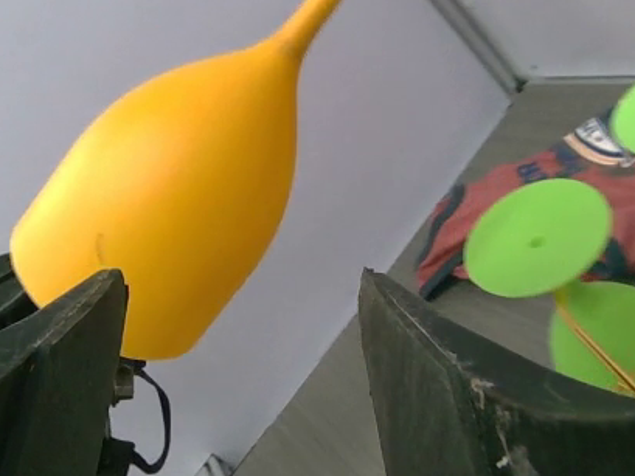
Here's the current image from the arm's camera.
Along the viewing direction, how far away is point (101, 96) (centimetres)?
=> 71.9
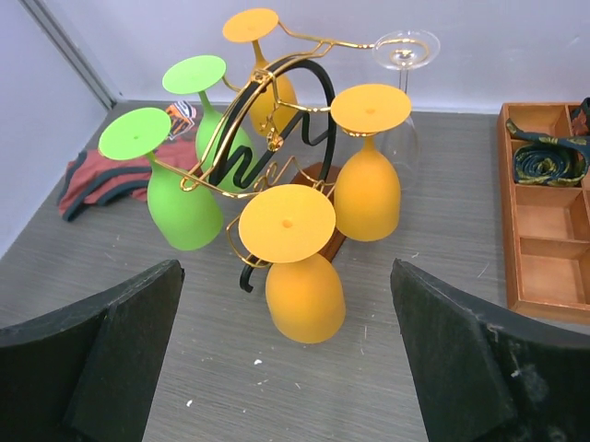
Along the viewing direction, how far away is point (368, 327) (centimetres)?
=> 49.2
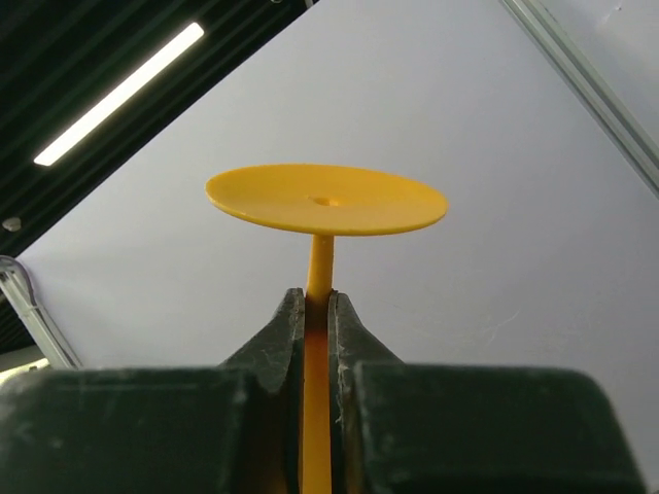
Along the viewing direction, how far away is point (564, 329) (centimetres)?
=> 64.9
